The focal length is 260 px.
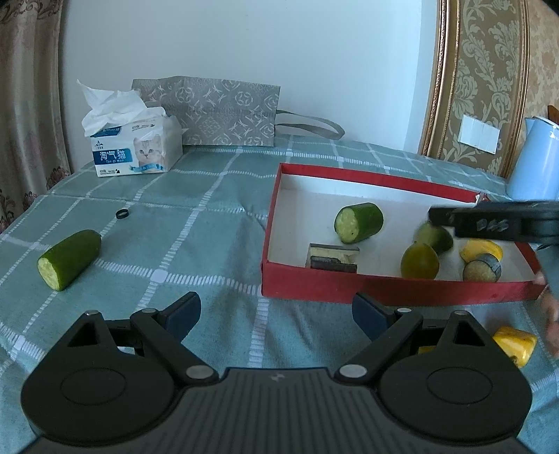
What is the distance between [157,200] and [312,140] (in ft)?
1.227

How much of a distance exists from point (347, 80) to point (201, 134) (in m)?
0.477

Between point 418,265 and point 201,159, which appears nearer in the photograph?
point 418,265

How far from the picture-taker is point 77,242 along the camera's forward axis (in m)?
0.179

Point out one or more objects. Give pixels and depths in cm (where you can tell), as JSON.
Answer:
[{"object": "grey ball", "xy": [482, 268], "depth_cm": 18.0}, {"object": "tissue box", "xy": [136, 150], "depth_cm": 32.8}, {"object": "red box", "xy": [349, 290]}, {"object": "patterned paper bag", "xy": [216, 111], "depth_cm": 43.5}, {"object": "small black ring", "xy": [122, 213]}, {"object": "blue jug", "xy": [538, 157]}]

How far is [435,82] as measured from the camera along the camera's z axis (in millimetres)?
526

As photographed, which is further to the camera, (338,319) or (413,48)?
(413,48)

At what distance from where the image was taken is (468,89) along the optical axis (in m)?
0.526

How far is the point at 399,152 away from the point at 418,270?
476 millimetres

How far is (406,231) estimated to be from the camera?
0.887 ft

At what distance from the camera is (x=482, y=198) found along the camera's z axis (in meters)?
0.312

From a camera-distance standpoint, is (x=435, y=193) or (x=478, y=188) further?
(x=478, y=188)

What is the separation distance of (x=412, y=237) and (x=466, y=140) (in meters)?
0.624

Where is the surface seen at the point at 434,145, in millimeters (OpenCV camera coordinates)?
(458, -254, 631)

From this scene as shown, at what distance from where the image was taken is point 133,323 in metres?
0.081

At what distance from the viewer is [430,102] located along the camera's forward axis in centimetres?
56.4

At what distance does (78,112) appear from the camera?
69.5 centimetres

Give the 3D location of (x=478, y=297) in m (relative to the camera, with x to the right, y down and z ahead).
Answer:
(0.175, 0.056, 0.173)
